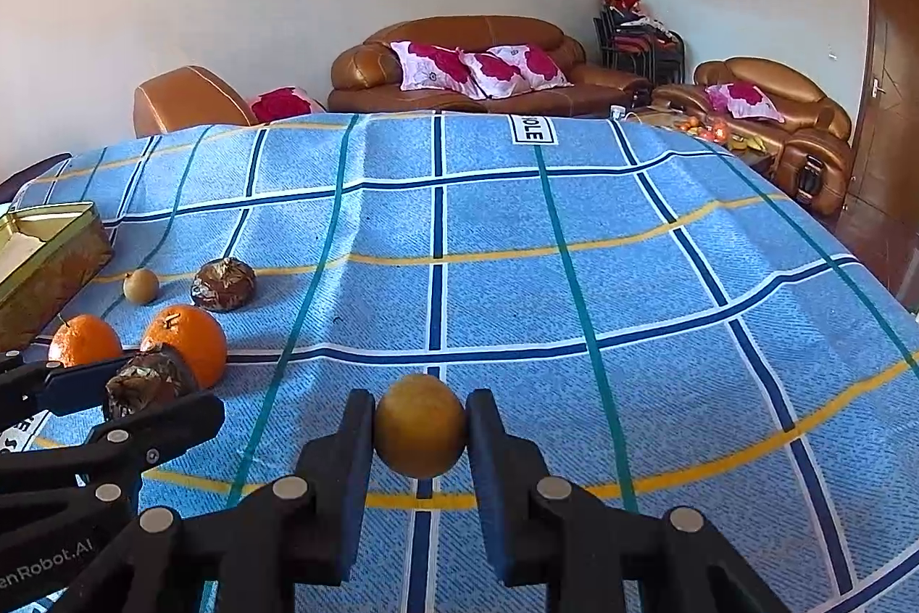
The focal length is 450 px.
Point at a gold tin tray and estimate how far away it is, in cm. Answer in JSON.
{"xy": [34, 284], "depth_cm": 24.3}
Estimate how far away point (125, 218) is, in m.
0.354
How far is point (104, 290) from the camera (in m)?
0.286
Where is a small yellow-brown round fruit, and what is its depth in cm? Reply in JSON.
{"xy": [420, 421], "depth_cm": 10.7}
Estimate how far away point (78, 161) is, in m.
0.410
